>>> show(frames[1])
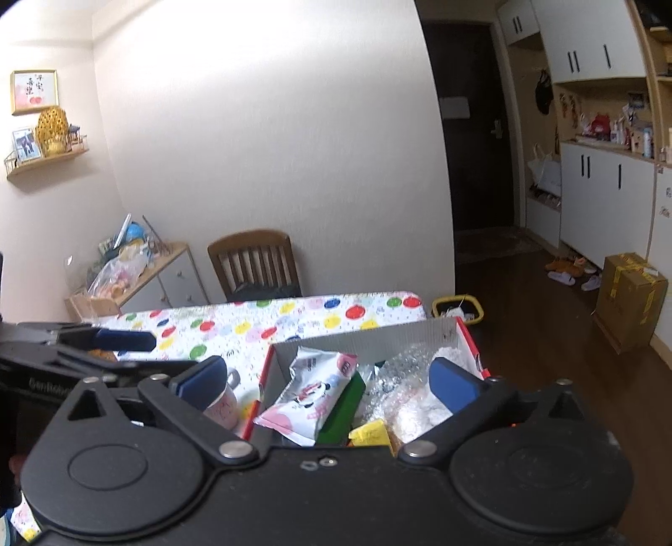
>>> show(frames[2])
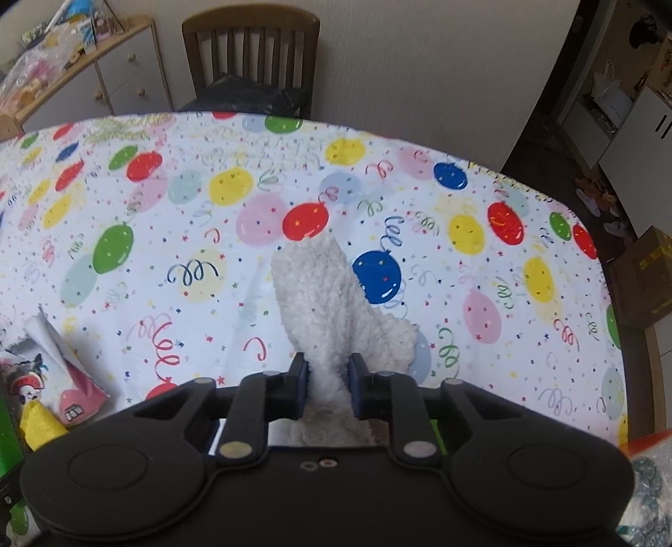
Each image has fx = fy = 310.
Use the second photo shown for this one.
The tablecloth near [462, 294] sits 22.6 cm from the camera.
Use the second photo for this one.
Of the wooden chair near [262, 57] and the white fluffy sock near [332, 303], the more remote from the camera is the wooden chair.
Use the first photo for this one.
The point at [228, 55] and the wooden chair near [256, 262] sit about 99.5 cm from each other.
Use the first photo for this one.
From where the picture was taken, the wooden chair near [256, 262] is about 146.6 cm away.
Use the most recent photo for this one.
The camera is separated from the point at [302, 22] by 58.9 cm.
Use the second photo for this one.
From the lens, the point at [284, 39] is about 67.9 cm away.
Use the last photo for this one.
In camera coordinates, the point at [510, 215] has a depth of 27.2 cm.
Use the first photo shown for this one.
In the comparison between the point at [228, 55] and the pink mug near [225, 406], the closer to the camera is the pink mug near [225, 406].
